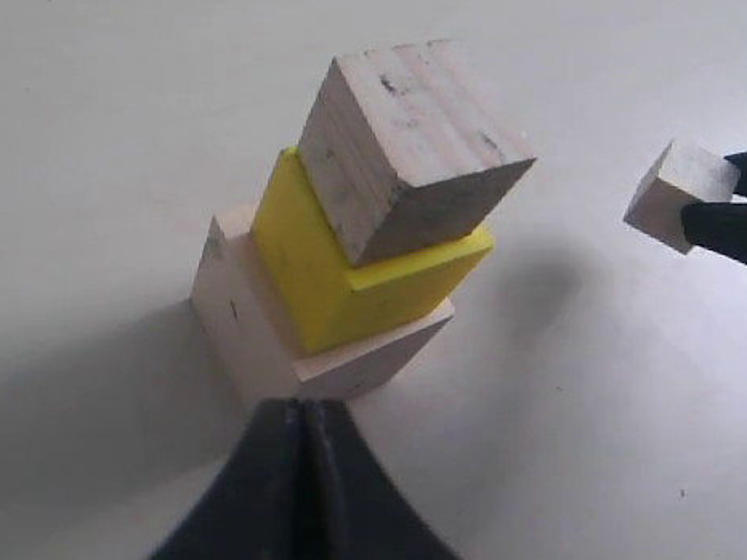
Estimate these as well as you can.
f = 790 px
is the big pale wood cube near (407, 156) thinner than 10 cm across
Yep.

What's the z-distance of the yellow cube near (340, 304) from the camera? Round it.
The depth of the yellow cube near (340, 304) is 27 cm.

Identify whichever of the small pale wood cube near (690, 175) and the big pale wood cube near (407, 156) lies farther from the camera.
For the small pale wood cube near (690, 175) versus the big pale wood cube near (407, 156), the deeper object is the small pale wood cube.

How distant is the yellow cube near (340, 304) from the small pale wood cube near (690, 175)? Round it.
From the small pale wood cube near (690, 175) to the yellow cube near (340, 304) it is 22 cm.

